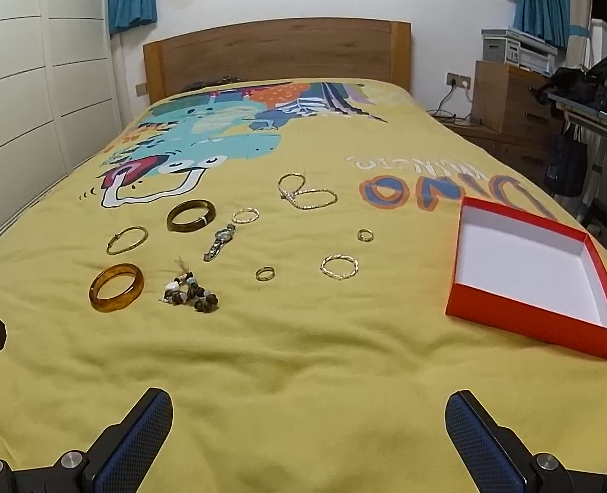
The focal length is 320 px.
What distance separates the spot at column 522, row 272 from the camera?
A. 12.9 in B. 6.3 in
A
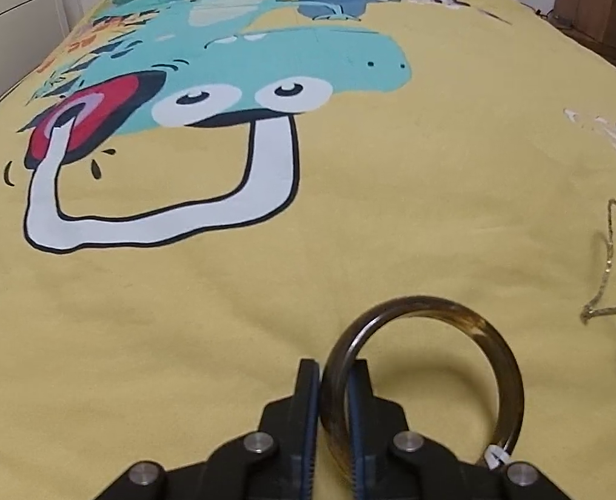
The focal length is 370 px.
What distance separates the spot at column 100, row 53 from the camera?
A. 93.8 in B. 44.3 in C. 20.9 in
C
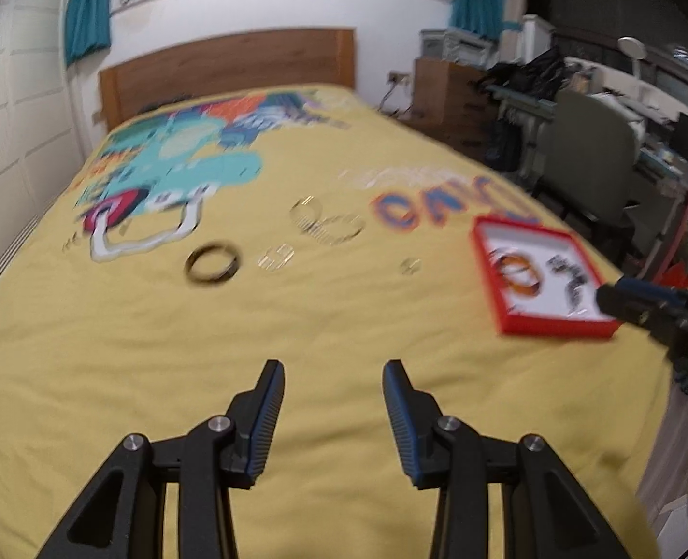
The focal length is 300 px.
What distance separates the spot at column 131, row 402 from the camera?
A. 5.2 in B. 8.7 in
B
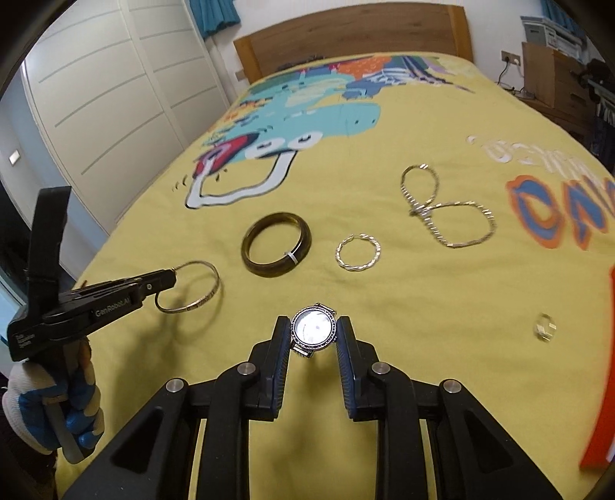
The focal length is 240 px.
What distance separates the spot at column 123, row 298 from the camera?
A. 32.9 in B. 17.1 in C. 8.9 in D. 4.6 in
D
